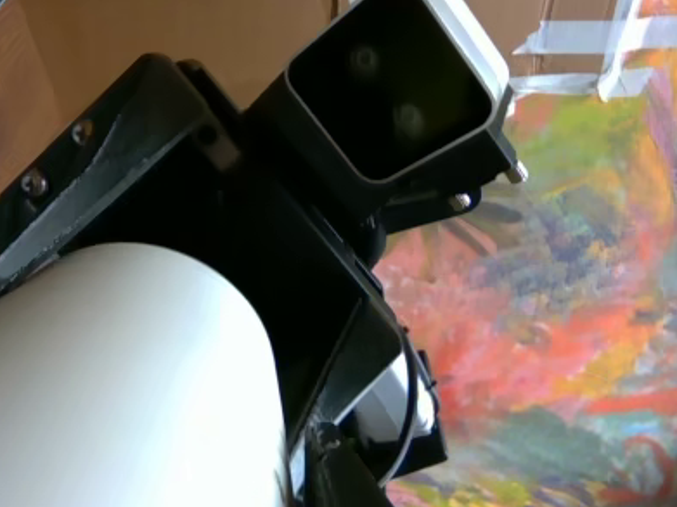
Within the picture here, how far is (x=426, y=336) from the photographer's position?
4.423ft

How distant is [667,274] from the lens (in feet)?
4.228

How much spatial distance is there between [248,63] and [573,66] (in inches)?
20.77

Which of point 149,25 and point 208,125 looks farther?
point 149,25

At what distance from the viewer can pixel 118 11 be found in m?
0.805

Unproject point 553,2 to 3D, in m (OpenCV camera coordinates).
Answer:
(0.321, -0.379, 0.874)

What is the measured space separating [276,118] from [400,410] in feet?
1.070

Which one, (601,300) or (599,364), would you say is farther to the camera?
(599,364)

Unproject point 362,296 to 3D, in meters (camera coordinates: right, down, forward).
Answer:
(0.007, 0.012, 0.165)

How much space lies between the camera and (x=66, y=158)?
0.132 meters

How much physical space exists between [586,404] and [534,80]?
0.983 m

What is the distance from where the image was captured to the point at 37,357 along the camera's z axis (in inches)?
2.77

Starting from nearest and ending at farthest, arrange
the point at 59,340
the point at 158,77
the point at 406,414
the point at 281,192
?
the point at 59,340 → the point at 158,77 → the point at 281,192 → the point at 406,414

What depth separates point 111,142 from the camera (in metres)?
0.129

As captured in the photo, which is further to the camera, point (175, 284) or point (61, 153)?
point (61, 153)

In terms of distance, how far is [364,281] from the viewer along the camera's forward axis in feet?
0.558

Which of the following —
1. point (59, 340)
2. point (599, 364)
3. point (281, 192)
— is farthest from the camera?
point (599, 364)

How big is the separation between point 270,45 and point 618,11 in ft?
1.760

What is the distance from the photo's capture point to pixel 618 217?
1.174 metres

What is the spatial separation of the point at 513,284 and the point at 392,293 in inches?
10.28

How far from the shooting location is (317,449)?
80 mm

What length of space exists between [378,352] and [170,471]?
101mm

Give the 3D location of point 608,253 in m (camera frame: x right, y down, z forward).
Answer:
(0.557, -0.001, 1.233)
